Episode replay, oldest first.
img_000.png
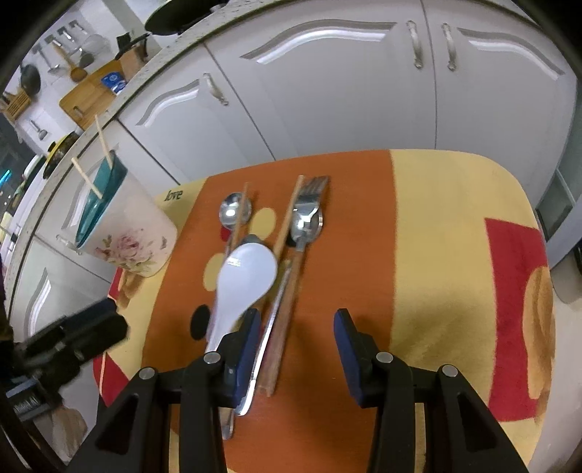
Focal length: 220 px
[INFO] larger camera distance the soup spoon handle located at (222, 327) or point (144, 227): Point (144, 227).
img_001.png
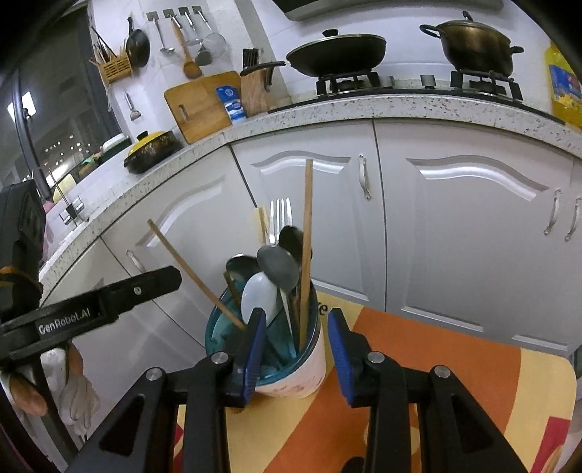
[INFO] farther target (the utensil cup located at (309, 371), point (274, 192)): Point (274, 192).
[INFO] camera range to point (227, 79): 77 cm.
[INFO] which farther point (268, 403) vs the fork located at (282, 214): Point (268, 403).
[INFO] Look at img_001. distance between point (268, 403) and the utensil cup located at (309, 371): 11 cm.
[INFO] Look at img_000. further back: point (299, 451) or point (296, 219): Point (296, 219).
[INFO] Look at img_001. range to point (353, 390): 7 cm.
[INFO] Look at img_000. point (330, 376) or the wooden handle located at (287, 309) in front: Point (330, 376).
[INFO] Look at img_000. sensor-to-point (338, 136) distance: 49 cm.
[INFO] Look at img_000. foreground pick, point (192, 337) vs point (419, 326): Point (419, 326).
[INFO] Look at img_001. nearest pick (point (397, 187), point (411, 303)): Point (397, 187).
